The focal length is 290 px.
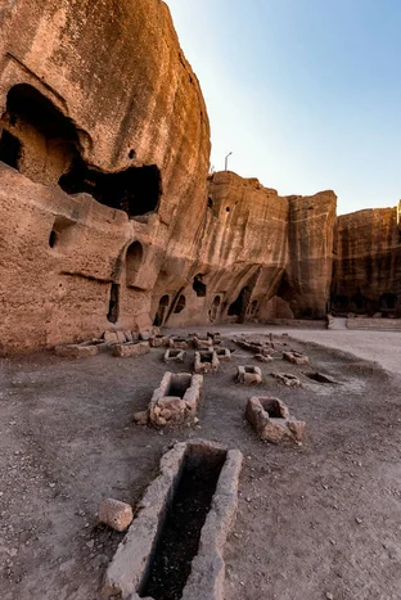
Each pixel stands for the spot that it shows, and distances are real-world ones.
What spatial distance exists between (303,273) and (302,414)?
18.7 metres

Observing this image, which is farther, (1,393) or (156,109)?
(156,109)

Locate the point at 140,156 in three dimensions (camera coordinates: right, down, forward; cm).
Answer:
(-209, -503, 1031)

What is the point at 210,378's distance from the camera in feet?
22.8

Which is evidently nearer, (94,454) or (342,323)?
(94,454)

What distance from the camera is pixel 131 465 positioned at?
3.36 meters

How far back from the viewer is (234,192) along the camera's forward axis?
61.1 ft

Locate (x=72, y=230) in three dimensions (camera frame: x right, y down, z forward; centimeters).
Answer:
(-388, -210, 887)

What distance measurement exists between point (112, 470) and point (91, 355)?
5.74 meters

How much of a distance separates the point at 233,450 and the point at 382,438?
2365 mm

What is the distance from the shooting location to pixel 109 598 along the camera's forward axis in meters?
1.83

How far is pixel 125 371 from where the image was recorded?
7257 mm

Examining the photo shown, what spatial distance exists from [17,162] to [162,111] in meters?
5.19

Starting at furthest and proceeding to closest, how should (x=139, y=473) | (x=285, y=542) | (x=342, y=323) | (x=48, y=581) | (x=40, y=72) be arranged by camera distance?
(x=342, y=323) → (x=40, y=72) → (x=139, y=473) → (x=285, y=542) → (x=48, y=581)

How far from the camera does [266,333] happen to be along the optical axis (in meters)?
15.7

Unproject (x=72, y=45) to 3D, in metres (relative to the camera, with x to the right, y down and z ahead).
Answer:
(-3.16, -6.28, 7.33)

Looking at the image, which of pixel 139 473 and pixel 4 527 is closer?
pixel 4 527

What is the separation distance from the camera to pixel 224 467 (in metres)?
3.15

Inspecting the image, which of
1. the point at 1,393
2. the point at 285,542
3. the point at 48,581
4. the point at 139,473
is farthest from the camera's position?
the point at 1,393

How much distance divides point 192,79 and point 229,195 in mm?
7016

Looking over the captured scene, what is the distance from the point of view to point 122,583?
1.84 metres

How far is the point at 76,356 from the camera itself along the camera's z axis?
8.16 metres

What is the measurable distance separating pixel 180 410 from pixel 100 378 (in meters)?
2.92
